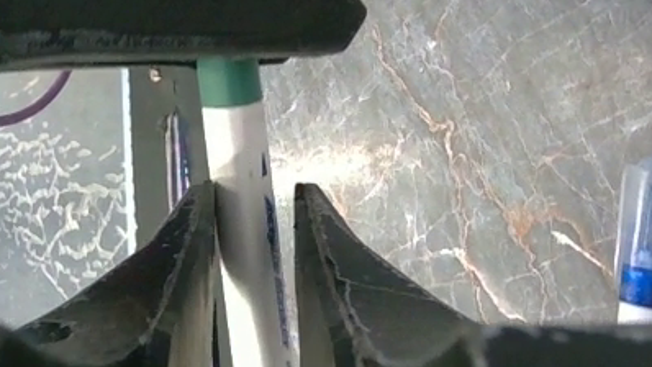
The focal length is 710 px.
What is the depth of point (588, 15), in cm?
23.3
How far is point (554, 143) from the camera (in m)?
0.238
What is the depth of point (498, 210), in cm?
25.2
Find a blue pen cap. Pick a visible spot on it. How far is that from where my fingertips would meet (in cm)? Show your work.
Where the fingertips would meet: pixel (255, 197), depth ≈ 15.0 cm
Blue pen cap: pixel (651, 176), depth ≈ 20.8 cm
Forward = object depth - fingertip depth = 20.8 - 15.0 = 5.8 cm
Right of the fingertips ≈ 11.6 cm
Down from the fingertips ≈ 0.1 cm
Straight-line distance = √(forward² + right² + down²) = √(5.8² + 11.6² + 0.1²) = 13.0 cm
